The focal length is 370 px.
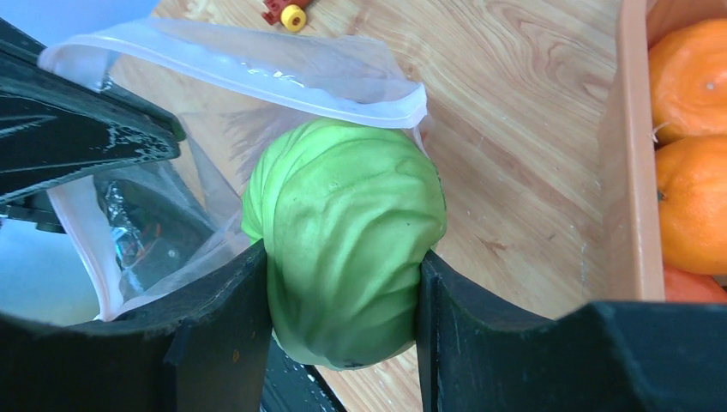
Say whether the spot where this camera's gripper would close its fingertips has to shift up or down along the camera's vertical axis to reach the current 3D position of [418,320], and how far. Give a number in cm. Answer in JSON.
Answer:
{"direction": "down", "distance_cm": 2.0}

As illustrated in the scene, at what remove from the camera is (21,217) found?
1.113 ft

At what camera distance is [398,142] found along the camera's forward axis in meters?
0.124

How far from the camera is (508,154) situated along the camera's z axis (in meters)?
0.325

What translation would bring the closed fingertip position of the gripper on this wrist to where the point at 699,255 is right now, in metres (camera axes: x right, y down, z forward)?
(0.178, 0.008, 0.035)

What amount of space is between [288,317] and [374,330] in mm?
27

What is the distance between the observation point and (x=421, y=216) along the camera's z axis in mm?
115

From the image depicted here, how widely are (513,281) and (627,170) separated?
0.177m

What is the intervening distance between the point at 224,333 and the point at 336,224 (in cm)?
4.1

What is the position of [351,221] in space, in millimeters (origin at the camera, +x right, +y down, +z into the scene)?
(-2, 5, 107)

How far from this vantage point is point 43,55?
0.358ft

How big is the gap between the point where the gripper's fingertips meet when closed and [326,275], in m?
0.042

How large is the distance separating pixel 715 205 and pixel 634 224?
0.070 metres

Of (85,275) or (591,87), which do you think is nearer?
(591,87)

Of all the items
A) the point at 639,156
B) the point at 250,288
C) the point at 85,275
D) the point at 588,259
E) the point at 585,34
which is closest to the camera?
the point at 250,288

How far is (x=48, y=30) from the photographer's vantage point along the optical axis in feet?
1.761

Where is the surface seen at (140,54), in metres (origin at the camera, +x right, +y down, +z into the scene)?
(-0.067, -0.045, 0.111)

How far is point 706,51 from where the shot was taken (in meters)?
0.212

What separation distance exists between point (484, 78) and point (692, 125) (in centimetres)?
16.8

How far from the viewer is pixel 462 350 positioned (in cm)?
6.9

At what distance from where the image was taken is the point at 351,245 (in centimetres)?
10.6

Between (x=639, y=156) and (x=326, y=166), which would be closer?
(x=326, y=166)

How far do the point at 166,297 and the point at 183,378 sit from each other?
0.084ft

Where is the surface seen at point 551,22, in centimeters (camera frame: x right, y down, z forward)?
(17.4, -16.4, 33.1)

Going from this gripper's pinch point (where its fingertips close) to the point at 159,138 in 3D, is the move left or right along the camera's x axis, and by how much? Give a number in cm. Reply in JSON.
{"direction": "left", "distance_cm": 6.5}

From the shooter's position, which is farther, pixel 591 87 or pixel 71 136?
pixel 591 87

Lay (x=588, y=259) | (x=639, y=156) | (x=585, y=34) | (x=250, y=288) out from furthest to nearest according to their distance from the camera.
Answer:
(x=585, y=34) → (x=588, y=259) → (x=639, y=156) → (x=250, y=288)
